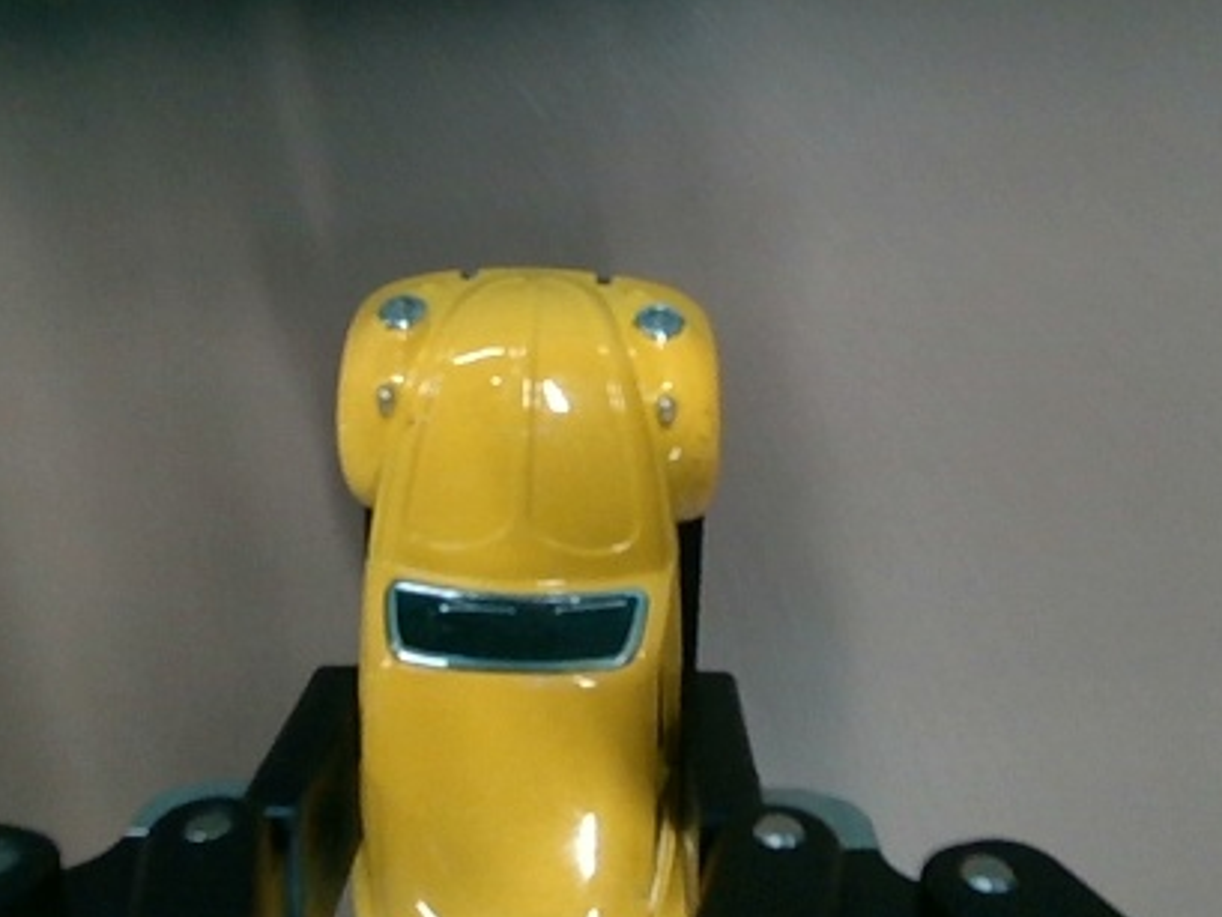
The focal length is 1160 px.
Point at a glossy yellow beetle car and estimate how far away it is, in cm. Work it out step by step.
Location: (527, 631)
Opposite edges: (363, 649), (682, 649)
Size in the image = 682 - 363 = 319 px
True size ~ 3.8 cm
Depth = focal length * true size / size in the image = 1160 * 3.8 / 319 = 13.8 cm
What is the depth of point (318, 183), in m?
0.21
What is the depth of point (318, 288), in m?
0.21
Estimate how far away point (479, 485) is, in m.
0.14
